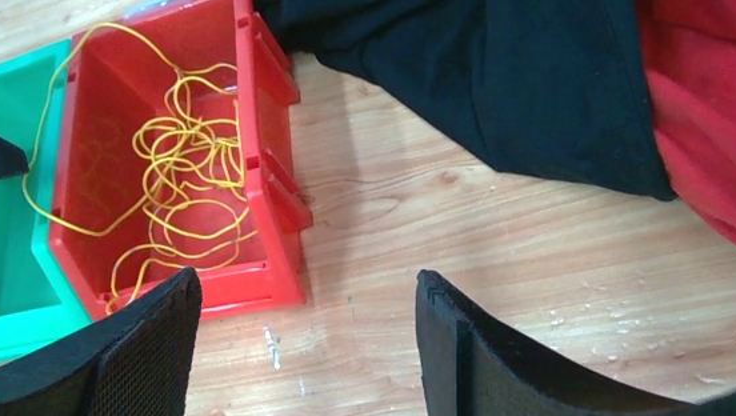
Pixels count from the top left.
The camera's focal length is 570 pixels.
In this photo, of the surface at (491, 367) and the surface at (119, 274), the more distant one is the surface at (119, 274).
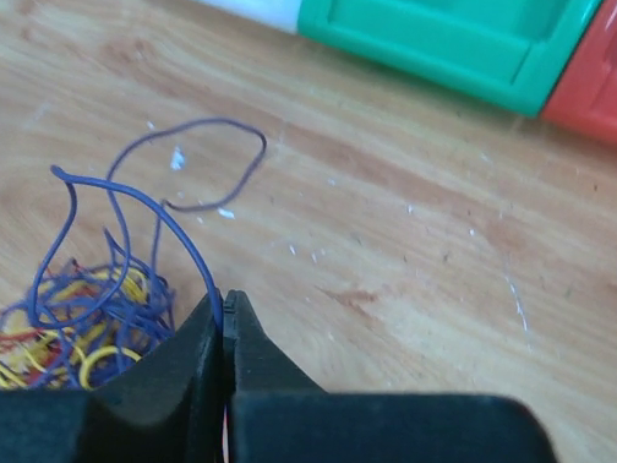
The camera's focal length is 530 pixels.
In this photo, of the surface at (590, 58) and the surface at (184, 170), the more distant one is the surface at (184, 170).
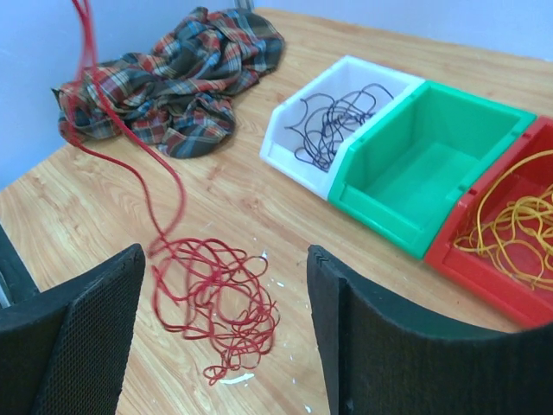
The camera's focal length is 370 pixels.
In this photo, of the surface at (431, 254) and the surface at (37, 50), the more distant one is the surface at (37, 50).
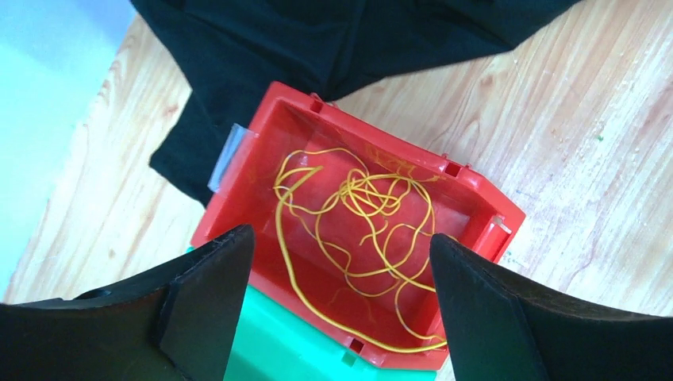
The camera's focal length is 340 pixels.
In this photo, of the surface at (236, 201) and the surface at (467, 308), the more distant one is the surface at (236, 201).
